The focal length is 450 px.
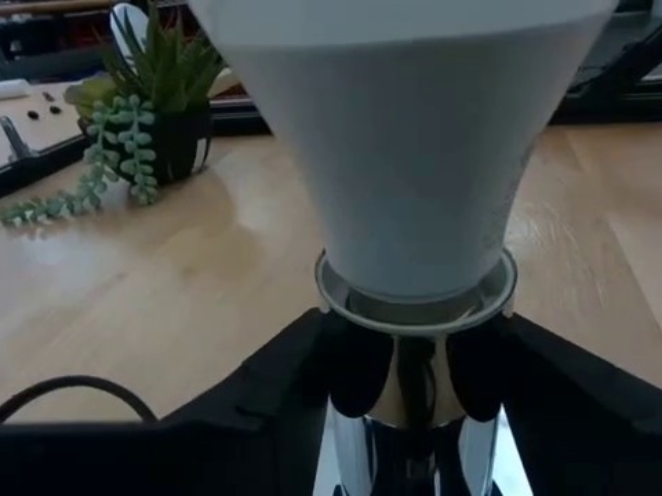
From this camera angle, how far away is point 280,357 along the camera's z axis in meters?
0.080

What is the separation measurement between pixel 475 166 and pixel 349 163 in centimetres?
1.7

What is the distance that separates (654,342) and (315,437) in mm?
141

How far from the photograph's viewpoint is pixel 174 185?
0.371m

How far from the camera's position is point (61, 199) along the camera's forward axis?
348 mm

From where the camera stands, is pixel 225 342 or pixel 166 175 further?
pixel 166 175

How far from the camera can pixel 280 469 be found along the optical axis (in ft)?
0.211

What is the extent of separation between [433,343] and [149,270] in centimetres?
21.5

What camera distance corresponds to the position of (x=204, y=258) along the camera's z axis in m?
0.262

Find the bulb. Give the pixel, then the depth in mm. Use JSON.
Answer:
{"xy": [402, 138], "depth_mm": 55}

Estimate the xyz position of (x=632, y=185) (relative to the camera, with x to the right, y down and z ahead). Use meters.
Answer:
(0.189, -0.039, 0.263)

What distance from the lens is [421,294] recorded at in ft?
0.250

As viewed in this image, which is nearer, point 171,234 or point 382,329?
point 382,329

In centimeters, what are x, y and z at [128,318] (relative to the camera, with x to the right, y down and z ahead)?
(-9.5, 3.4, 21.9)

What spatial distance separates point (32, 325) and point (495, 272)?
230mm

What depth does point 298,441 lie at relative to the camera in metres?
0.072

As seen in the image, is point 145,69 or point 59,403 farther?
point 145,69

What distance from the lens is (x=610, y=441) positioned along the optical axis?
0.057 m
